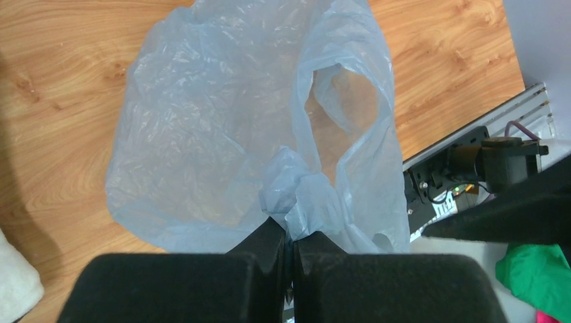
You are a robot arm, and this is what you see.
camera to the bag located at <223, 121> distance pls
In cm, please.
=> approx. 34.5 centimetres
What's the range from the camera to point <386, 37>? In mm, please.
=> approx. 470 millimetres
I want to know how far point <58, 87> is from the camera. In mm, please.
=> approx. 316 millimetres
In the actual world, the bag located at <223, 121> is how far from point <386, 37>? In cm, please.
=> approx. 30.9 centimetres
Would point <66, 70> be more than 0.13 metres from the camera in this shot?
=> yes
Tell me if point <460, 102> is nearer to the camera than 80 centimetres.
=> yes
